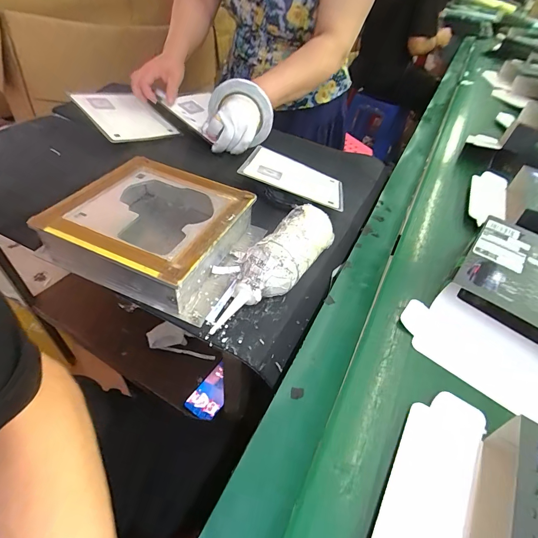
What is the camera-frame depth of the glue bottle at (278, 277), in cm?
41.2
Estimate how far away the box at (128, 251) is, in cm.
45.8
